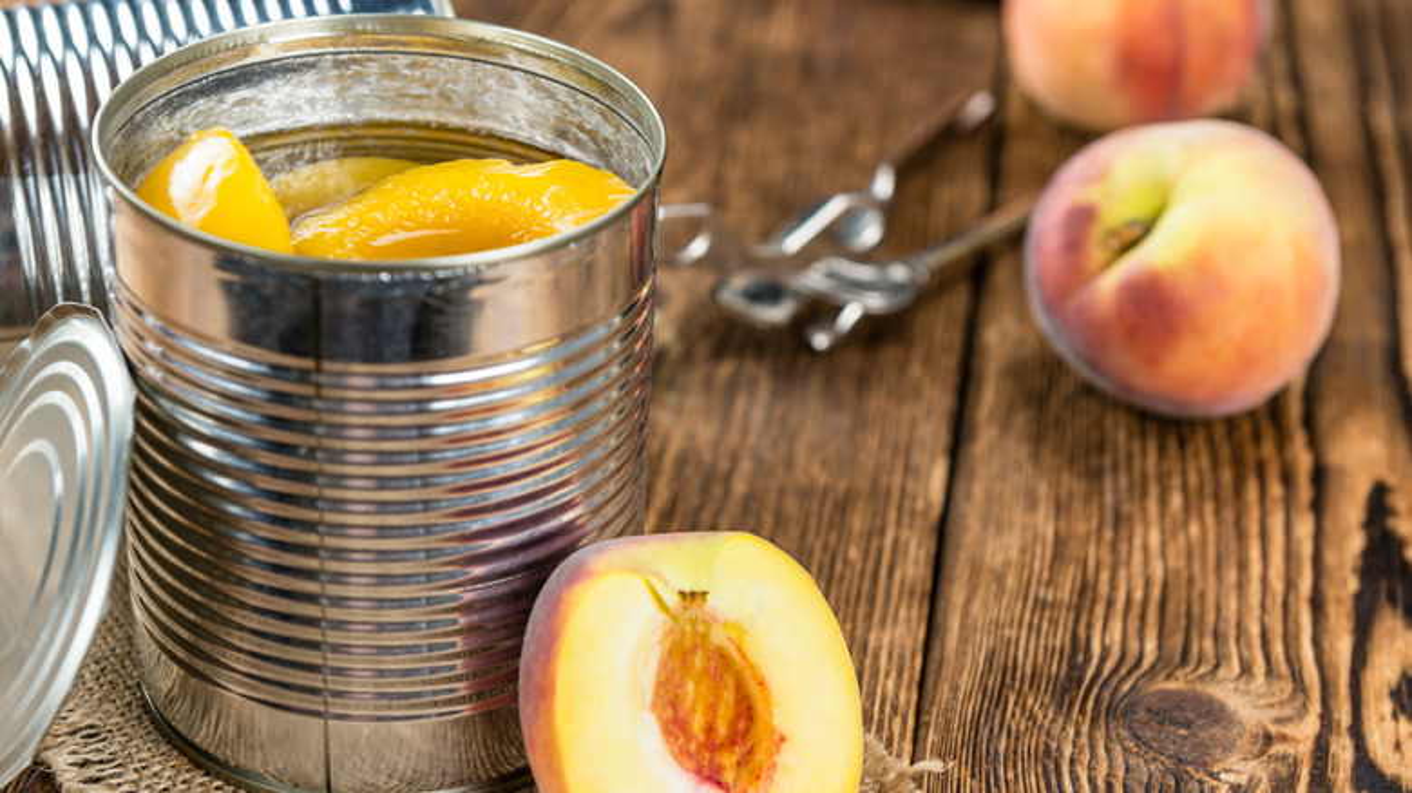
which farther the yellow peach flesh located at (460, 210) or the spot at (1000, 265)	The spot at (1000, 265)
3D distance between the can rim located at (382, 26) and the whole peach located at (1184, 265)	198 millimeters
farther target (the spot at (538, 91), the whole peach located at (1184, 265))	The whole peach located at (1184, 265)
